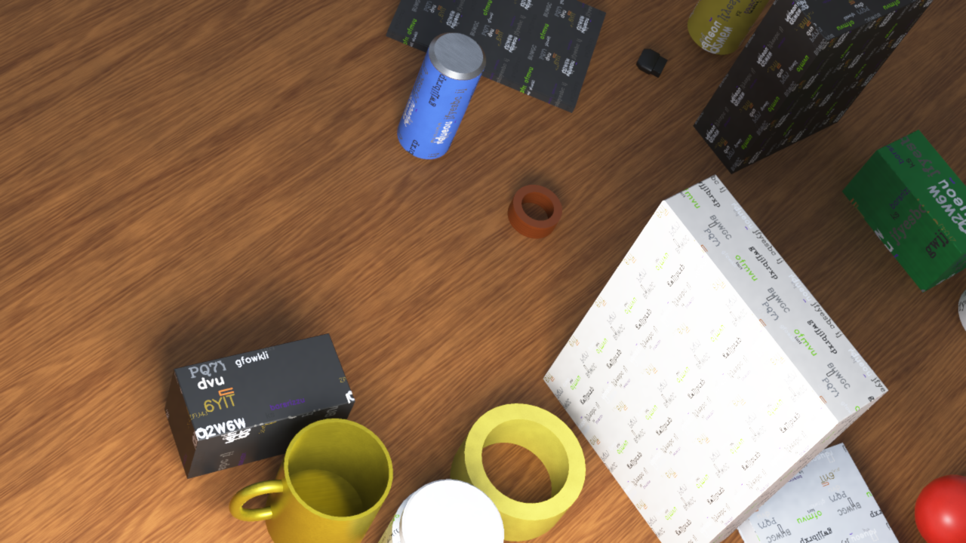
**Estimate the camera's range to the box @ (x=708, y=370). (Unit: centimeters) Don't use digits.**
one hundred nineteen centimetres

**I need the actual distance from the spot at pixel (x=153, y=36) to the plug @ (x=651, y=62), not the on-screen one. (Unit: centimeters) Don't use digits.**
fifty-one centimetres

**If I'm looking through this camera, how far away is the plug @ (x=651, y=62) in centimeters? Don't use digits.**
one hundred sixty-two centimetres

**Is it the spot at pixel (x=704, y=478) or the spot at pixel (x=286, y=121) that's farther from the camera?**
the spot at pixel (x=286, y=121)

